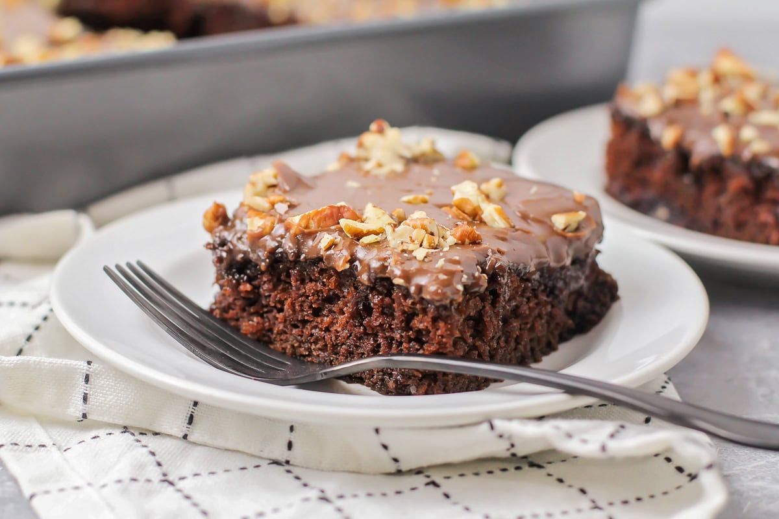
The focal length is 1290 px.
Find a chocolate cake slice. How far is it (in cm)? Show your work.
Location: (409, 261)
Edges: (210, 248), (615, 282)
Apparent size = √((615 - 210)² + (282 - 248)²) = 406 px
Real size ≈ 10.4 cm
Depth = focal length · real size / apparent size = 1290 · 10.4 / 406 = 33.0 cm
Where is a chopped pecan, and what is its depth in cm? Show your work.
Location: (322, 217)
Edges: (287, 224), (355, 211)
Apparent size = √((355 - 287)² + (224 - 211)²) = 69 px
Real size ≈ 1.8 cm
Depth = focal length · real size / apparent size = 1290 · 1.8 / 69 = 33.7 cm
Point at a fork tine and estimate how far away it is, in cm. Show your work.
Location: (195, 327)
Edges: (115, 266), (263, 374)
Apparent size = √((263 - 115)² + (374 - 266)²) = 183 px
Real size ≈ 4.6 cm
Depth = focal length · real size / apparent size = 1290 · 4.6 / 183 = 32.4 cm
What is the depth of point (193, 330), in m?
0.327
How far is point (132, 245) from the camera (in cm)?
37.5
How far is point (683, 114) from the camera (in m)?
0.435
